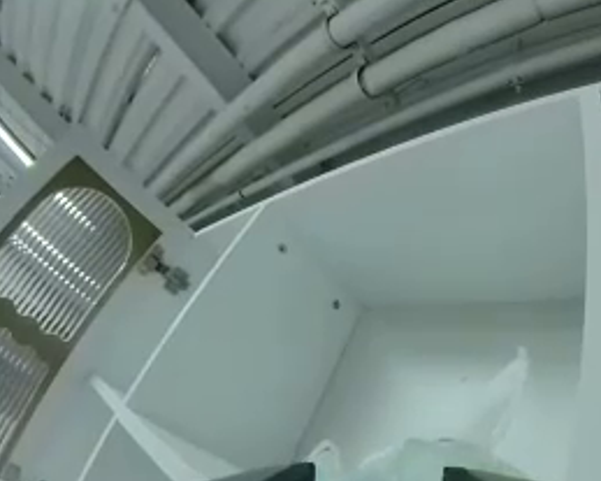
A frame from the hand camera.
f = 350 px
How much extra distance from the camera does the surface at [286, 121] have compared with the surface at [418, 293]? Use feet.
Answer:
approximately 2.6 ft
